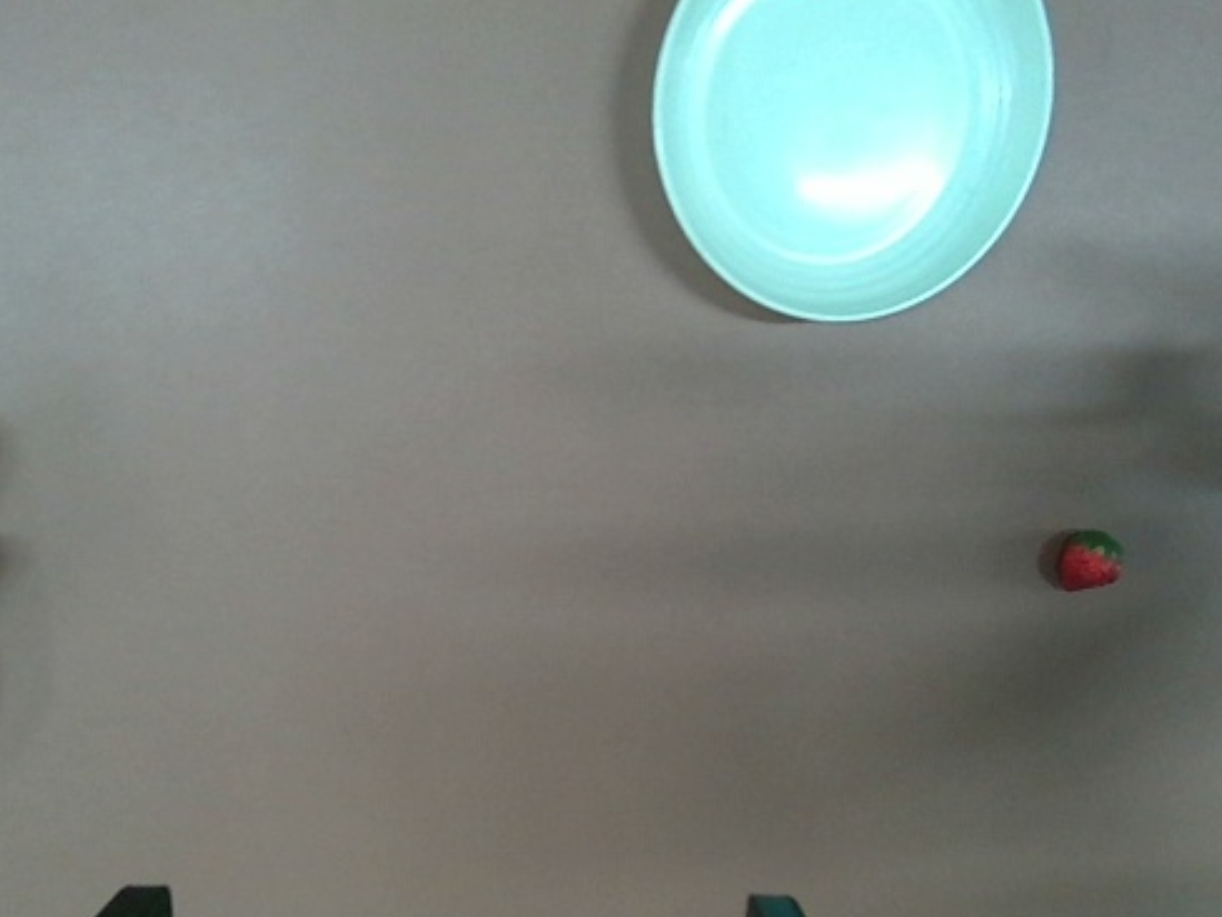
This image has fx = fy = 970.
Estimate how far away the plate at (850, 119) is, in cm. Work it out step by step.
Real size ~ 19.3 cm
Edge pixels: (657, 145), (1042, 145)
Apparent size = 1042 - 657 = 385 px
Depth = focal length * real size / apparent size = 970 * 19.3 / 385 = 48.6 cm
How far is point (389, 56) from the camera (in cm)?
46.1
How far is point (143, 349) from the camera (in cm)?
48.8
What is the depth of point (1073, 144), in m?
0.503
